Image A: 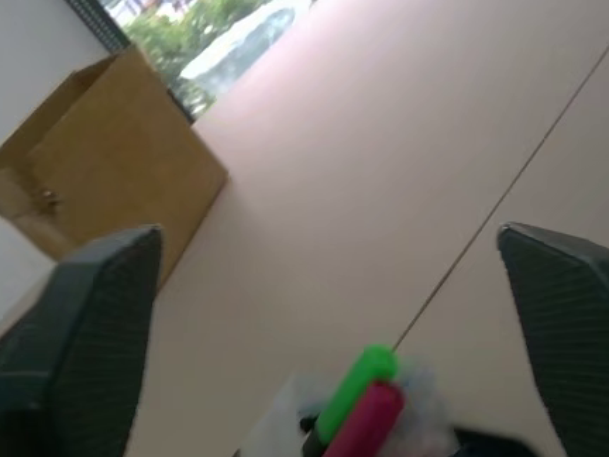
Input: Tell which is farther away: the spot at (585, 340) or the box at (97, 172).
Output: the box at (97, 172)
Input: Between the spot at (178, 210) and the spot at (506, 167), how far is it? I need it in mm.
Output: 247mm
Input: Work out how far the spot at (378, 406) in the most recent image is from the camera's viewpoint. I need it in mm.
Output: 154mm
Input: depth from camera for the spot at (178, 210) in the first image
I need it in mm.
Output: 438mm
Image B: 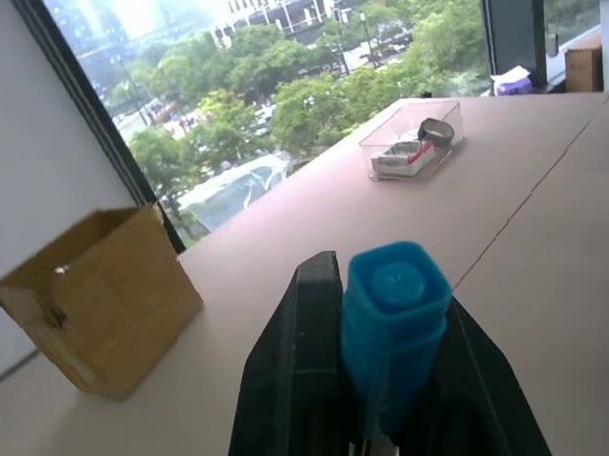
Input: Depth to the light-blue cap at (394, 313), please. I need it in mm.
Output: 56mm
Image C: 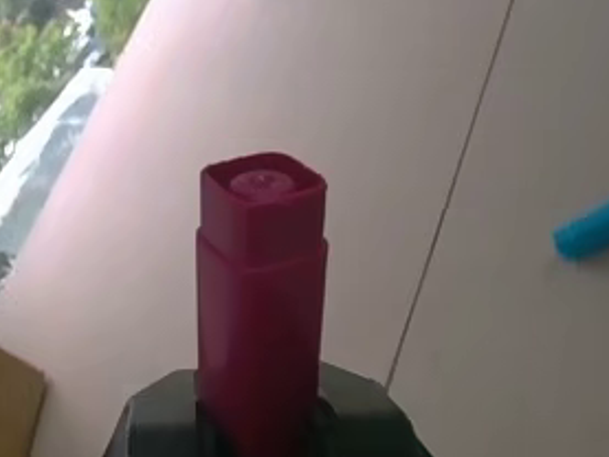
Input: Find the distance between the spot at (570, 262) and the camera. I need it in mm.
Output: 269mm
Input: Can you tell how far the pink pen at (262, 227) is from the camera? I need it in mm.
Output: 73mm
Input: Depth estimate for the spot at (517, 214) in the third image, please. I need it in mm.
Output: 296mm
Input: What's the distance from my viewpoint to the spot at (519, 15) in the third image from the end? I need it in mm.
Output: 410mm
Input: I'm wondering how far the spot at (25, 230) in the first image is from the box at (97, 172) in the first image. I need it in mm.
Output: 91mm
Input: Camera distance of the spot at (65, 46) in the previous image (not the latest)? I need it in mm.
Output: 678mm
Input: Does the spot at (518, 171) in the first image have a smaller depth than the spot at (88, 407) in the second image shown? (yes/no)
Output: yes
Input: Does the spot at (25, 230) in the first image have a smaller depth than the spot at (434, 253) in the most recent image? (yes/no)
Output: no
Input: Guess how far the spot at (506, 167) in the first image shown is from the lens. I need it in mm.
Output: 310mm
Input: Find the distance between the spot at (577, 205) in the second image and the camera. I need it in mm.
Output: 409mm
